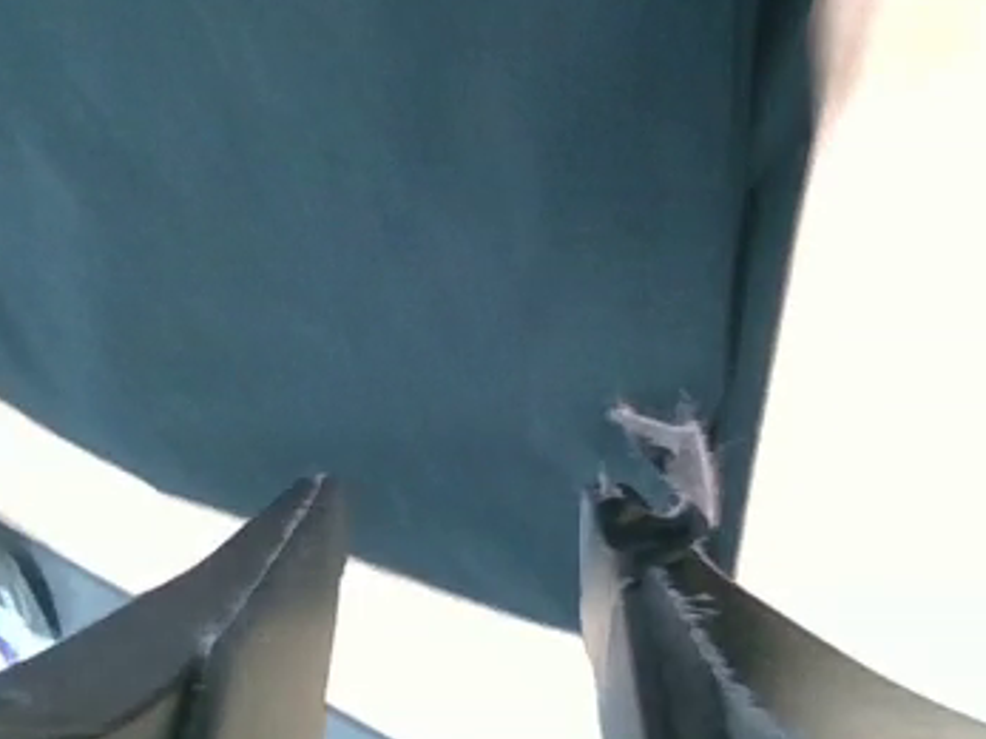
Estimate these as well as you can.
What distance is the black cloth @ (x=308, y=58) from the robot's fingertips, in inches? Reply in plain English.

From the fingertips, the distance to the black cloth comes to 3.5 inches.

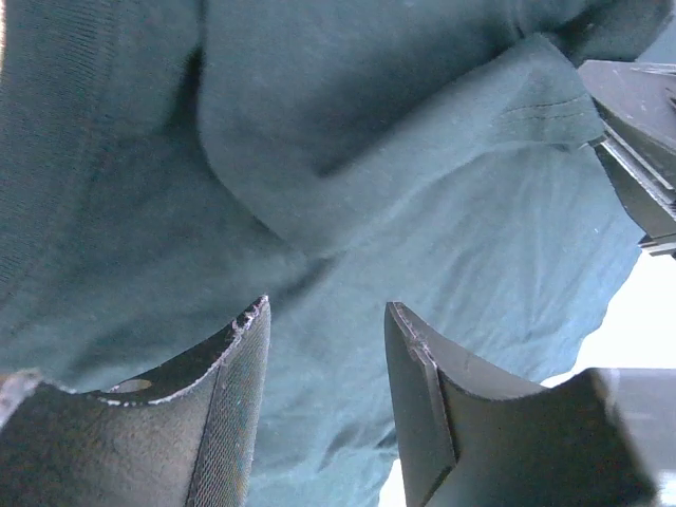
What distance is the black cloth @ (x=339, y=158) from the robot's fingertips, in inches? Reply in plain English.

From the fingertips, the distance to the black cloth comes to 2.2 inches.

